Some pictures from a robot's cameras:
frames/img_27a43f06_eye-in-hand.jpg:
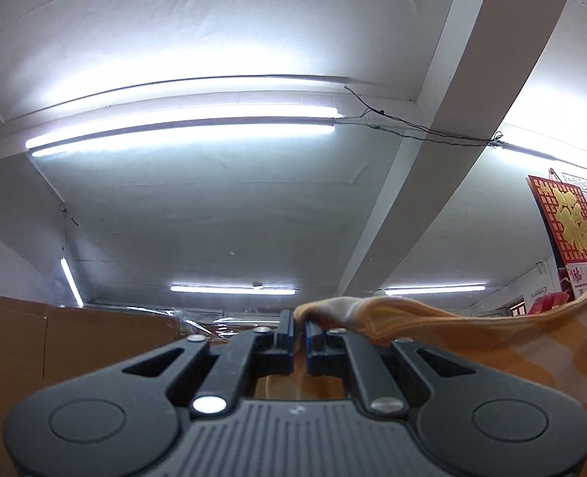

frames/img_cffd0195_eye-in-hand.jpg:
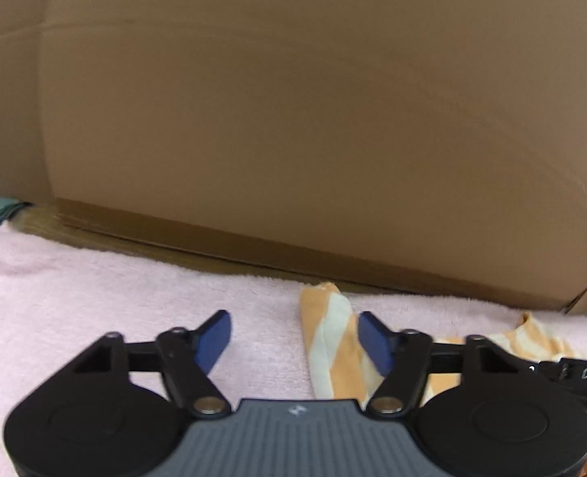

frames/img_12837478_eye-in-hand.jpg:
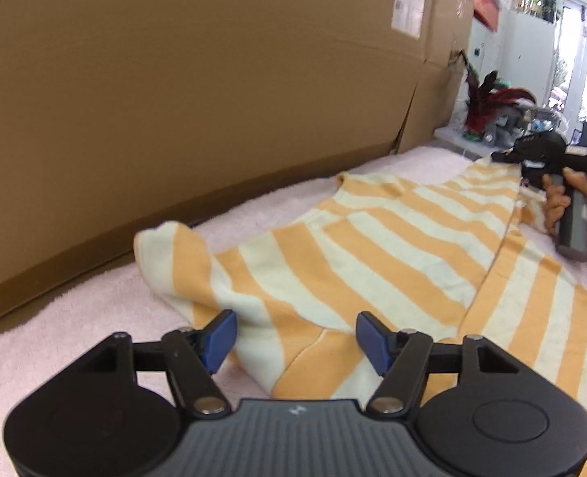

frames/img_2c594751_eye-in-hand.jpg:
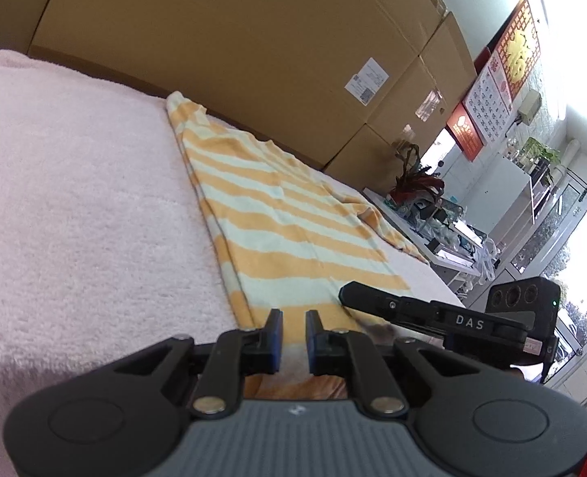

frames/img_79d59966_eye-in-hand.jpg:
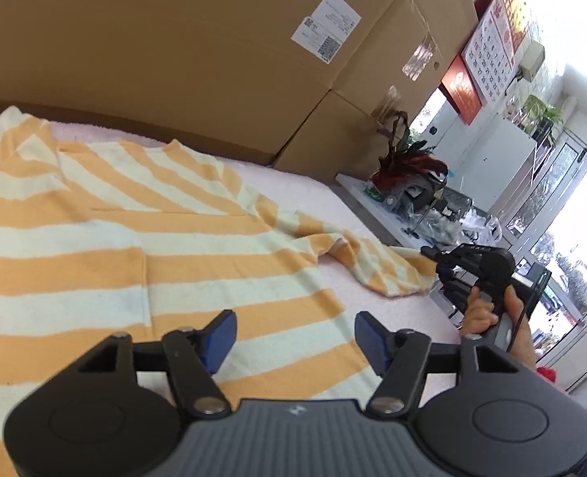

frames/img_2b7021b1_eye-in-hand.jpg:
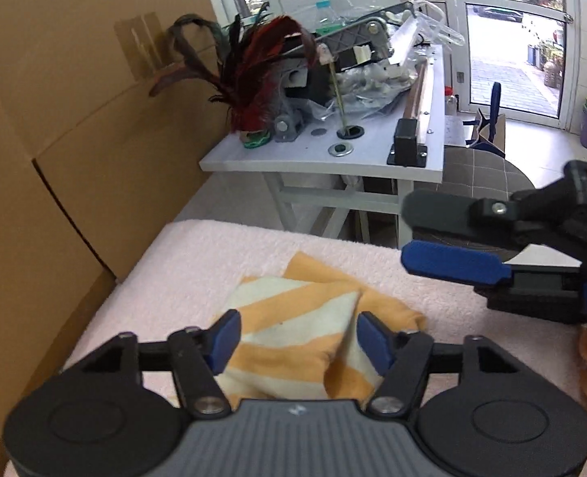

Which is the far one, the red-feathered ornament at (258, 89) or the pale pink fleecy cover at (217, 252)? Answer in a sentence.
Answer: The red-feathered ornament lies farther out.
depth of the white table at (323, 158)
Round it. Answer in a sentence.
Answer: It's about 31cm away.
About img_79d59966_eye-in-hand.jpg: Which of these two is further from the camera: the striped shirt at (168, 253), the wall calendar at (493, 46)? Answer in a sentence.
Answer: The wall calendar, it's more distant.
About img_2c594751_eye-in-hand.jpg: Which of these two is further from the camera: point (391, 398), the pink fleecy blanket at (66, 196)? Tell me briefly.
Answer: Looks like the pink fleecy blanket at (66, 196).
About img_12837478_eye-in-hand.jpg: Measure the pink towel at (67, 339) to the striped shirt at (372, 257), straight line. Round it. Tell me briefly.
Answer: About 22cm apart.
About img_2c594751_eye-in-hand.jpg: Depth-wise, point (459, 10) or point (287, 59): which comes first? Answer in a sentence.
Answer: The nearer one is point (287, 59).
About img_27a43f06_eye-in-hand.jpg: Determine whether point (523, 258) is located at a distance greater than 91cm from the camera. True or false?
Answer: true
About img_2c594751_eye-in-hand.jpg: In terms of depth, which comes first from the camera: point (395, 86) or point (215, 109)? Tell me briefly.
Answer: Point (215, 109), by the look of it.
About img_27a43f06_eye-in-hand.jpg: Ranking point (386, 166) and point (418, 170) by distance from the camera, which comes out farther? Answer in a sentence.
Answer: That would be point (386, 166).
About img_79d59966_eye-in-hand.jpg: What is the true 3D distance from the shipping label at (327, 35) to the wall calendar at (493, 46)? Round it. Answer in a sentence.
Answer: They're about 61cm apart.
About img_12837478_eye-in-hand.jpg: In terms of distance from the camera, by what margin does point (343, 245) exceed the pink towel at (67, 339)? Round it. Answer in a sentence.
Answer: My estimate is 9cm.
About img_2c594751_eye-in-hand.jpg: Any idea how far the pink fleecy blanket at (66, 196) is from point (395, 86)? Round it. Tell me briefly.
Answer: Roughly 67cm in a straight line.
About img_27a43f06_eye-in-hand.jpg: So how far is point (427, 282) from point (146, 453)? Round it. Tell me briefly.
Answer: Looks like 279cm.
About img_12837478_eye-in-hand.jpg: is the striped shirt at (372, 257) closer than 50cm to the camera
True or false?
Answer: true
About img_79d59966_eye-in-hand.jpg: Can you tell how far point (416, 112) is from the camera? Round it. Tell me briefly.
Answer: 62cm, roughly.
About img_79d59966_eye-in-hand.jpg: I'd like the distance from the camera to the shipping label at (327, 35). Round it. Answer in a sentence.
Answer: The depth is 34cm.
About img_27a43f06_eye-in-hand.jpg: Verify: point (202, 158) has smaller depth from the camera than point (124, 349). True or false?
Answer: false
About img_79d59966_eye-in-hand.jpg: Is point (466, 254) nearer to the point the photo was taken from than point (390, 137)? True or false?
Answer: true
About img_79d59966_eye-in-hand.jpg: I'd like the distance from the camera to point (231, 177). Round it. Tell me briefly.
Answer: Maybe 33cm.
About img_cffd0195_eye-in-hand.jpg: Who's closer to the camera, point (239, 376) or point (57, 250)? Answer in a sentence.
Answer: It's point (239, 376).
